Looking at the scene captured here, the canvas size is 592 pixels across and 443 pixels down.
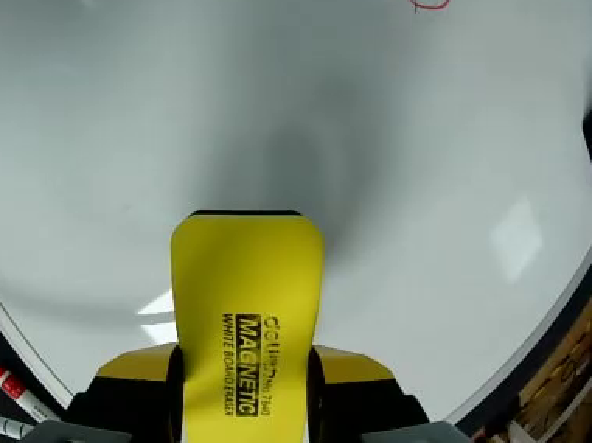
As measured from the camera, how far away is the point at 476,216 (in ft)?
0.606

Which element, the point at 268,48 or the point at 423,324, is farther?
the point at 423,324

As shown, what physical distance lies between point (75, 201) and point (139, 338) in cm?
8.4

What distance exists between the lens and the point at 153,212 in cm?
15.4

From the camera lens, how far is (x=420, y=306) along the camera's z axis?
0.606ft

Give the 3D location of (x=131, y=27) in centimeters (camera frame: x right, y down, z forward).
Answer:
(-8.7, -10.8, 14.1)

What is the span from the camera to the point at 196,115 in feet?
0.501

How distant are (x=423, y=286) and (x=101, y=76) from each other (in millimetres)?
218

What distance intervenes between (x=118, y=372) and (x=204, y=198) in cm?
9.9

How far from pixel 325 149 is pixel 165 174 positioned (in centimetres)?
8.2

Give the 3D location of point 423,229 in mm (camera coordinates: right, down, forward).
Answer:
(74, 5, 179)

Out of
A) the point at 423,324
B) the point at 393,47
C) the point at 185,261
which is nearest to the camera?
the point at 185,261

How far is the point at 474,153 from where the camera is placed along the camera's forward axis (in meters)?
0.180

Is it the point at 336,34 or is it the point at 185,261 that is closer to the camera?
the point at 185,261

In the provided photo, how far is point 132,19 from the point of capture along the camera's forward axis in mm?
140

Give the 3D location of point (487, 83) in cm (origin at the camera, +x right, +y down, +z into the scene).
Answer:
(13.1, -8.8, 17.8)

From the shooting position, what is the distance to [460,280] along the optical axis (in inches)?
7.39

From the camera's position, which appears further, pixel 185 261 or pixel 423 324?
pixel 423 324

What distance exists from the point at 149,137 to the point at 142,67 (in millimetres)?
40

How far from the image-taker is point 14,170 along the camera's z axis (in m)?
0.137

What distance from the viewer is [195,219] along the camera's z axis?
3.44 inches

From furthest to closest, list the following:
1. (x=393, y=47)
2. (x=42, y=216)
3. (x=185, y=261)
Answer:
(x=393, y=47)
(x=42, y=216)
(x=185, y=261)

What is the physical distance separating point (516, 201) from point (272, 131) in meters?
0.172
